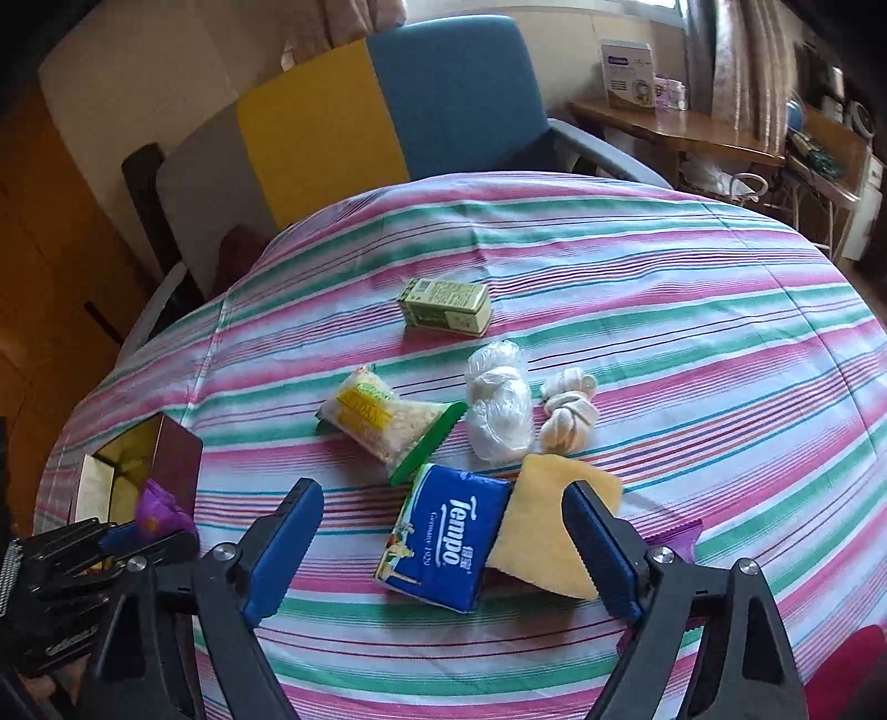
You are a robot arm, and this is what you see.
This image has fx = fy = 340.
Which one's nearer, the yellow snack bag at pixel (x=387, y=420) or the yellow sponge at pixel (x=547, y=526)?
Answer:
yellow sponge
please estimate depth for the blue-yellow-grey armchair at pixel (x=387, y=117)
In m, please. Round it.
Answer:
0.61
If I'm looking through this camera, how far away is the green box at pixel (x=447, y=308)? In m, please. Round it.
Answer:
0.26
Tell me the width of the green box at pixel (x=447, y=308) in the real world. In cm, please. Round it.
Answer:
4
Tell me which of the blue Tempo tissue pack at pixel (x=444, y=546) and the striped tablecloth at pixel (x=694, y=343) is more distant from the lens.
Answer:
striped tablecloth
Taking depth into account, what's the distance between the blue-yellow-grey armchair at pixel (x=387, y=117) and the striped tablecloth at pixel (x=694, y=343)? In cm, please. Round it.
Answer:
80
